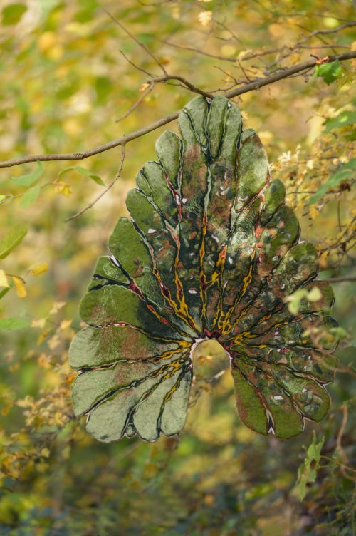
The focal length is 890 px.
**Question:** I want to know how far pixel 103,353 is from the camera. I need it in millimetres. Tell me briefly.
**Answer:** The camera's distance to pixel 103,353 comes out to 952 mm.

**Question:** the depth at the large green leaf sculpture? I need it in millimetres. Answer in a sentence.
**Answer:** The large green leaf sculpture appears at a camera distance of 966 mm.

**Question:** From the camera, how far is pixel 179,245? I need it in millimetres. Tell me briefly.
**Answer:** Looking through the camera, pixel 179,245 is about 960 mm away.

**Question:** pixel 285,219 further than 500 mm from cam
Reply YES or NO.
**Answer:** YES

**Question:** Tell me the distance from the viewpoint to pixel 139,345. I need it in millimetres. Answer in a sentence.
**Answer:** In this image, the depth of pixel 139,345 is roughly 961 mm.

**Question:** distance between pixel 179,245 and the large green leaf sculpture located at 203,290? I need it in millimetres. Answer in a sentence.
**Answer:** distance from pixel 179,245 to the large green leaf sculpture located at 203,290 is roughly 56 mm

